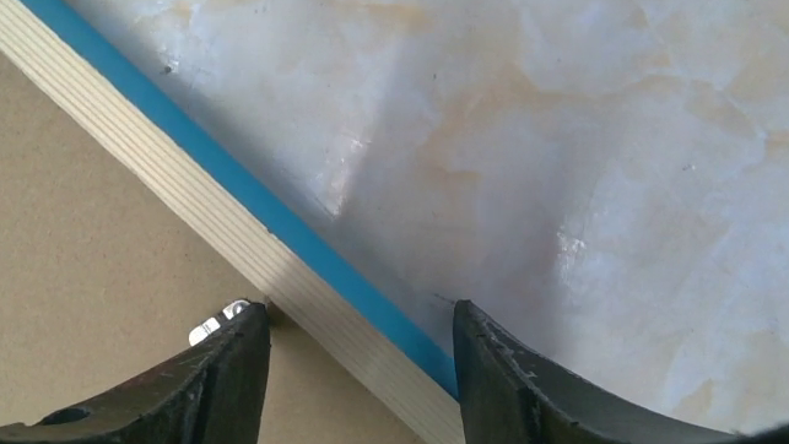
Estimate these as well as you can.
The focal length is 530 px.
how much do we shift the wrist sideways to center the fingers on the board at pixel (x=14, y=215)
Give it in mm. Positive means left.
107
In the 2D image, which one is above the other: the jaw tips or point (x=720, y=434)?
the jaw tips
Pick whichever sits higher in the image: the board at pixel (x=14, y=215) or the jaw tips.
the board at pixel (x=14, y=215)
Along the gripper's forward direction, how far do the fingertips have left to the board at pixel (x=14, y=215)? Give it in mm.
31
